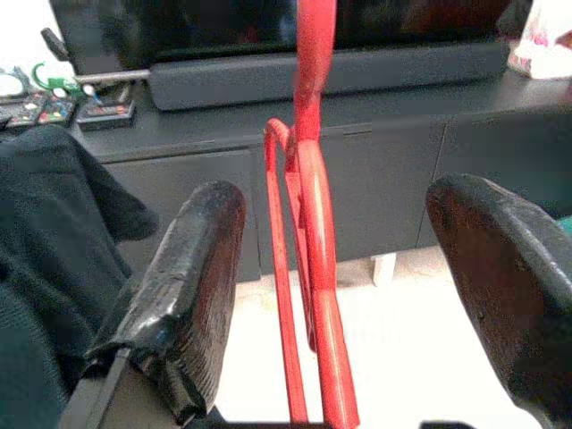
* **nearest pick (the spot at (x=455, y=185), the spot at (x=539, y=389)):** the spot at (x=539, y=389)
